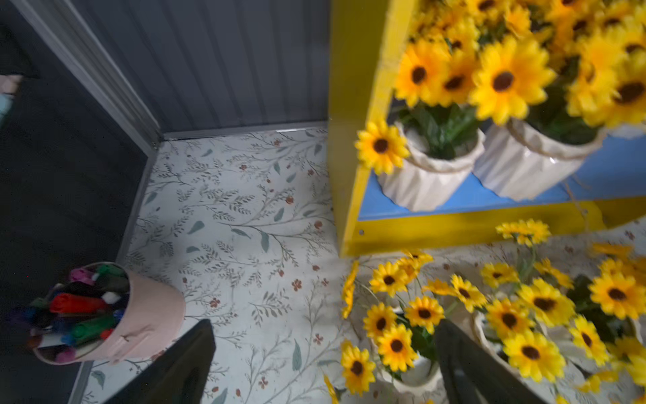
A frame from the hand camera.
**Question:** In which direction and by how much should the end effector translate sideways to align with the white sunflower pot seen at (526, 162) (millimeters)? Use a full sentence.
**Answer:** Laterally, the white sunflower pot seen at (526, 162) lies away from the gripper tips by 212 millimeters to the right.

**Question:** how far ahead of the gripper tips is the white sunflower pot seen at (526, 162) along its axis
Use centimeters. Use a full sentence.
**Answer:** In the pointing direction, the distance still to close between the jaws and the white sunflower pot seen at (526, 162) is 16.6 centimeters.

